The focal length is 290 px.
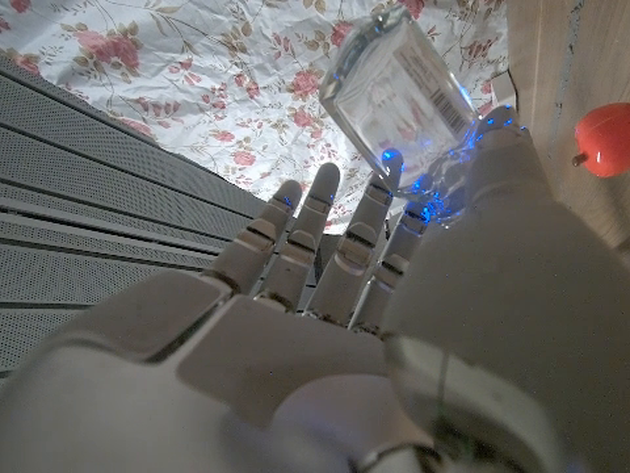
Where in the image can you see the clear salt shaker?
[398,90]

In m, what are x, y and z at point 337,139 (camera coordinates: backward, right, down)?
(-0.820, 0.068, -0.248)

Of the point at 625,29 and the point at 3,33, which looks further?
the point at 3,33

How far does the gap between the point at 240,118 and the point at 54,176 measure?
1.01 m

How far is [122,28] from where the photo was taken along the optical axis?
579mm

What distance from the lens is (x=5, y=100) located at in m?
1.24

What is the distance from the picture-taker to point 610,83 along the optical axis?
288mm

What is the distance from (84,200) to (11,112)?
35.8 cm

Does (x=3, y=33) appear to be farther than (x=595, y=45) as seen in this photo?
Yes

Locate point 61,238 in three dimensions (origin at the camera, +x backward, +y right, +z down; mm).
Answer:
(-1236, -981, 10)

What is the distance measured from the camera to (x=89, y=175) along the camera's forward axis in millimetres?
1383

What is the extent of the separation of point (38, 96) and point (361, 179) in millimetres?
1364

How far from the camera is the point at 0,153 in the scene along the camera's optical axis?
3.869 ft

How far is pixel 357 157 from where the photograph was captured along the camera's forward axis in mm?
878

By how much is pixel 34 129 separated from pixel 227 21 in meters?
1.18

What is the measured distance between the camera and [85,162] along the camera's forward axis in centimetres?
138.2

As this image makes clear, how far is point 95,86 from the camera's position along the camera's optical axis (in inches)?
26.34

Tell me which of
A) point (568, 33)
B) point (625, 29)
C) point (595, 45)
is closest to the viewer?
point (625, 29)
